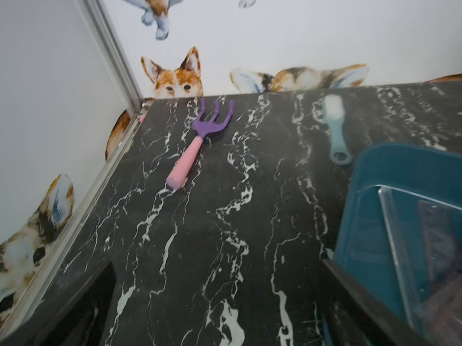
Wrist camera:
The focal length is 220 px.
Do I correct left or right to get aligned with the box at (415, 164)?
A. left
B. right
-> B. right
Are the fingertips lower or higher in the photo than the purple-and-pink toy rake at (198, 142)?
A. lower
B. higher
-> A. lower
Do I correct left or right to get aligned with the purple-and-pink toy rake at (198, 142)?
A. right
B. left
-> B. left
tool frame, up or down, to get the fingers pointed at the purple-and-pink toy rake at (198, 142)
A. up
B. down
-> B. down
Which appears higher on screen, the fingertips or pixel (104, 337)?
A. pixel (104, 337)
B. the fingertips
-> B. the fingertips
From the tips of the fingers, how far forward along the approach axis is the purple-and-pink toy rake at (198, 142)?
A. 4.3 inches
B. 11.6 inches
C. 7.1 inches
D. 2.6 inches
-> B. 11.6 inches
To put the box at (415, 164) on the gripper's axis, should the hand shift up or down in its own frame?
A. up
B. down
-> B. down
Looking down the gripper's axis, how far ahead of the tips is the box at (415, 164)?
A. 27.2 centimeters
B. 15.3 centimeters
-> B. 15.3 centimeters
